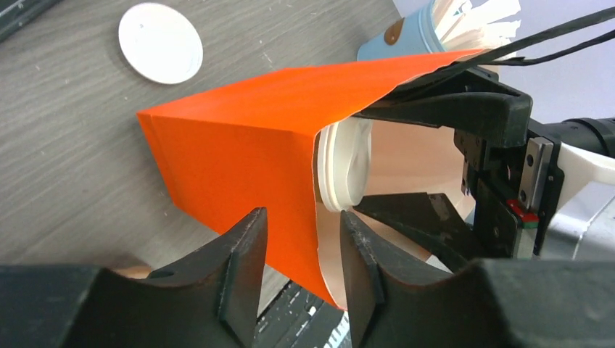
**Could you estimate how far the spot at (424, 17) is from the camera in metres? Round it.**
About 0.47 metres.

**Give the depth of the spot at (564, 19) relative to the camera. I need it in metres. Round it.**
About 0.56 metres.

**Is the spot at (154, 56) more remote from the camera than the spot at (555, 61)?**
No.

